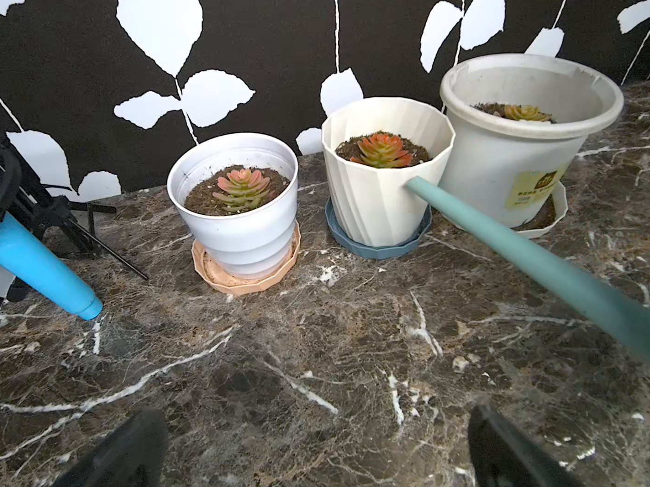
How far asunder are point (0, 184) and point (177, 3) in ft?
0.943

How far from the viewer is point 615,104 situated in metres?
0.299

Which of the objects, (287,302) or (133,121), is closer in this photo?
(287,302)

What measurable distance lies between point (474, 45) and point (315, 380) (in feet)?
1.796

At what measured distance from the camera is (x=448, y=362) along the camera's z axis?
30.0 centimetres

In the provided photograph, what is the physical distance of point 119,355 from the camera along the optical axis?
320 mm

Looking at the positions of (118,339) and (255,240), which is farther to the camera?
(118,339)

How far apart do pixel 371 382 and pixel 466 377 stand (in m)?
0.087

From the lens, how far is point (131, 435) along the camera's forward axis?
0.078m

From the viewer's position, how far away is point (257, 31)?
16.66 inches

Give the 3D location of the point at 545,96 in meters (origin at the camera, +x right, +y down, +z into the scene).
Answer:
(0.269, -0.168, 0.391)

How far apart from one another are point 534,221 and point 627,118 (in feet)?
1.116

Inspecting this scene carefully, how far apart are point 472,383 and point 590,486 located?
0.095 metres

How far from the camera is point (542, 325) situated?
1.046 ft

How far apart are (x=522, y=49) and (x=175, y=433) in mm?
725

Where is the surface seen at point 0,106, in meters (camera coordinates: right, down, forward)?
(-0.425, -0.168, 0.394)

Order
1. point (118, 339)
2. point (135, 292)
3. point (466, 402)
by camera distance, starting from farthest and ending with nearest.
point (135, 292), point (118, 339), point (466, 402)

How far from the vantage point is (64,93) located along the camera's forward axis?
406 mm

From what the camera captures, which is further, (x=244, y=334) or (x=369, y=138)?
(x=369, y=138)

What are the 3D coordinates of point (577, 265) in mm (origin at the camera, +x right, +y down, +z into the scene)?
(286, 23, 363)

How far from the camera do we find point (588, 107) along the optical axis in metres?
0.345

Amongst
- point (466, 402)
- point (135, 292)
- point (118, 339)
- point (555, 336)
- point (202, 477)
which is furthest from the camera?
point (135, 292)

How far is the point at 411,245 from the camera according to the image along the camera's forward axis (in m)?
0.375
